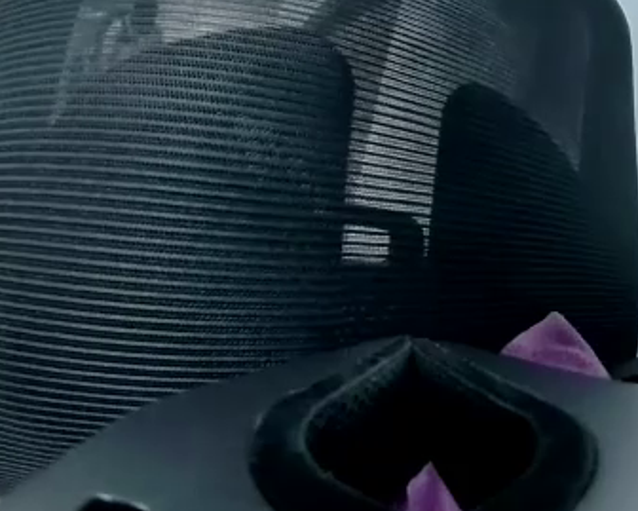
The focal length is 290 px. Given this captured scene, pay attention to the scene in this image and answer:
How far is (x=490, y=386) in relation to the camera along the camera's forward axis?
2.69 inches

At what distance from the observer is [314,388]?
8.2 cm

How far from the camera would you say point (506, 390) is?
64mm

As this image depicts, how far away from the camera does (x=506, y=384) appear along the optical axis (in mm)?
65

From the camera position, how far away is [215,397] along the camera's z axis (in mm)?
80

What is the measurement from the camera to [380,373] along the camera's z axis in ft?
0.300

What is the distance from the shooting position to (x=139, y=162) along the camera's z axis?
0.380 feet

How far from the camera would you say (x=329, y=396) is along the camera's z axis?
7.9 cm

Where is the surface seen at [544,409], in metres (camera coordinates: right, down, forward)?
(0.051, 0.041, 0.053)

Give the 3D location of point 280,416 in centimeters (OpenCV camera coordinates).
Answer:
(-1.1, 4.0, 7.1)

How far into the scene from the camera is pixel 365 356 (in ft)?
0.319
